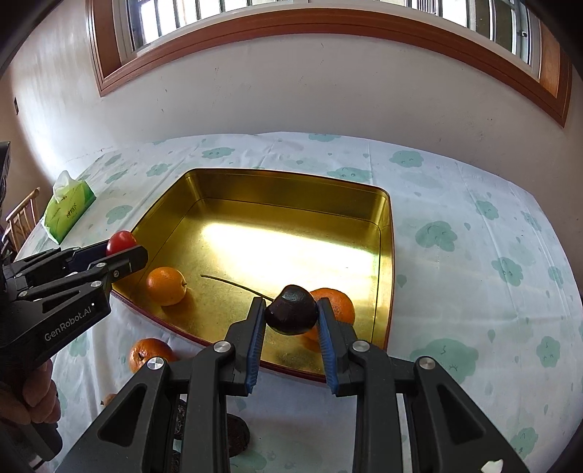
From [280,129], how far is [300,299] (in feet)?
1.720

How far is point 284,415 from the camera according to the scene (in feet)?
0.415

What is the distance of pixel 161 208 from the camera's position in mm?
215

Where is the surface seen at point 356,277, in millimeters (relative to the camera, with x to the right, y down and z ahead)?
(60, 27, 197)

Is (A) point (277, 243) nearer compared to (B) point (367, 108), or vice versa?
(A) point (277, 243)

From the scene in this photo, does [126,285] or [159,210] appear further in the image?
[159,210]

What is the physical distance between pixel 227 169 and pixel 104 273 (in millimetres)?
180

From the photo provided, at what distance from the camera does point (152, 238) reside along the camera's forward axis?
0.211 meters

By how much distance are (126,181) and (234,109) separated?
0.328 metres

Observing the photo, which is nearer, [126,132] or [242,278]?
[242,278]

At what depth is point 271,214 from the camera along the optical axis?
0.836 ft

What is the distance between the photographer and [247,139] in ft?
1.307

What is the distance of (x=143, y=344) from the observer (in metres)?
0.133

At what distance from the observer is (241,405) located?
13.2cm

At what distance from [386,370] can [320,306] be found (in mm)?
52

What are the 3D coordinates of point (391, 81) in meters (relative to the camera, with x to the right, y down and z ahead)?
(0.222, -0.363, 0.353)

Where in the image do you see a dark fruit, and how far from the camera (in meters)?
(291, 315), 0.107 meters

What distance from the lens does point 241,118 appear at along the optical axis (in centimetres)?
51.6
